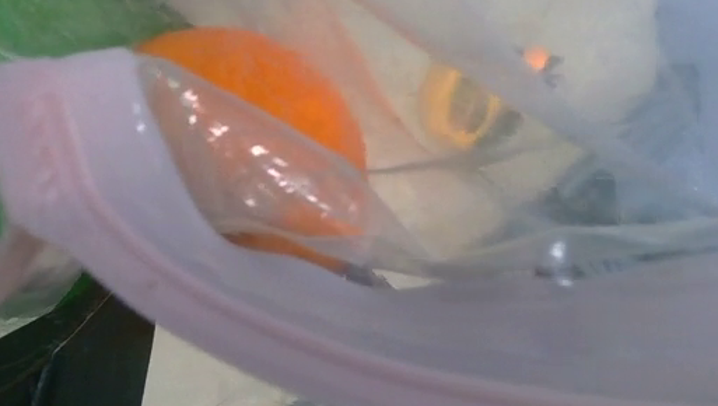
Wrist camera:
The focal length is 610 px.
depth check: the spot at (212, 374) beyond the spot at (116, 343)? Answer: yes
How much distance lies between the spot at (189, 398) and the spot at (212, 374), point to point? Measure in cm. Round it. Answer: 2 cm
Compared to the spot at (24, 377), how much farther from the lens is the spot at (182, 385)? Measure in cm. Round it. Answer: 25 cm
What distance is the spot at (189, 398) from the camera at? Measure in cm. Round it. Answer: 33 cm
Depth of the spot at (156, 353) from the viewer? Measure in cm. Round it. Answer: 31 cm
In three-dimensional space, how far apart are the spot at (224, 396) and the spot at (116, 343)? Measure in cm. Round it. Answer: 25 cm
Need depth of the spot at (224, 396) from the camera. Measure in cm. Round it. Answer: 35 cm
